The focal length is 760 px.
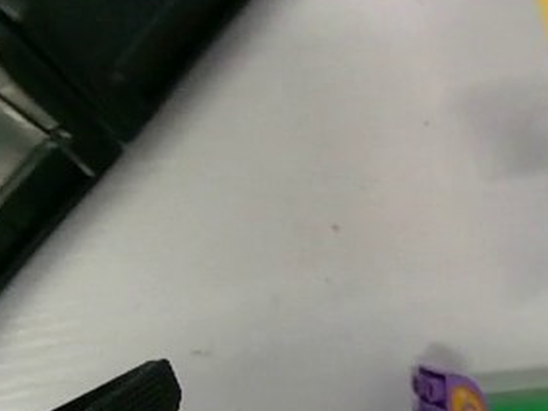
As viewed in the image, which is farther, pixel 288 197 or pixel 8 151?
pixel 288 197

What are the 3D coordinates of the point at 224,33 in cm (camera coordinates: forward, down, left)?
(32.9, -7.0, 1.9)

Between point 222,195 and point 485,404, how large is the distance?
0.14 meters

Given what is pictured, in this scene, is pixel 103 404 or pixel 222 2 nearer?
pixel 103 404

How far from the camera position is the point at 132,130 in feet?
0.93

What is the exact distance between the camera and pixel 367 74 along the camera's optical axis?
1.115ft

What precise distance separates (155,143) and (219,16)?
58 millimetres

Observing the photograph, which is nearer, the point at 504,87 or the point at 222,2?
the point at 222,2

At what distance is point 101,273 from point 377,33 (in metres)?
0.16

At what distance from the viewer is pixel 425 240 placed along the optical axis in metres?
0.34

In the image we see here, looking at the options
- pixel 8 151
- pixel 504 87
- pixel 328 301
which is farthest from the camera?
pixel 504 87

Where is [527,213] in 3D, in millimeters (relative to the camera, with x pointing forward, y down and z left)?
(349, 3, -121)

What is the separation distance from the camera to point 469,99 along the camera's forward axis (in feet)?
1.14

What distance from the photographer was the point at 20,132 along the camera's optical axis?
0.31 meters

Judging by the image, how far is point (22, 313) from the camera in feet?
0.99

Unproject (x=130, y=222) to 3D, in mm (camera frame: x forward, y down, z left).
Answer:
(314, 8, 56)

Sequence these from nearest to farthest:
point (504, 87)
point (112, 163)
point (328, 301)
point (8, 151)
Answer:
point (112, 163) < point (8, 151) < point (328, 301) < point (504, 87)

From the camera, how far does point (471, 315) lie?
339 mm

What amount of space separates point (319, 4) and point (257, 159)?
7.3cm

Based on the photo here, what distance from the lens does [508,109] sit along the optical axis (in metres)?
0.35

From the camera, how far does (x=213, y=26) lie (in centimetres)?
29.6

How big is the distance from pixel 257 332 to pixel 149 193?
0.234 feet

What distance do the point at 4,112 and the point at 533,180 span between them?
0.23m
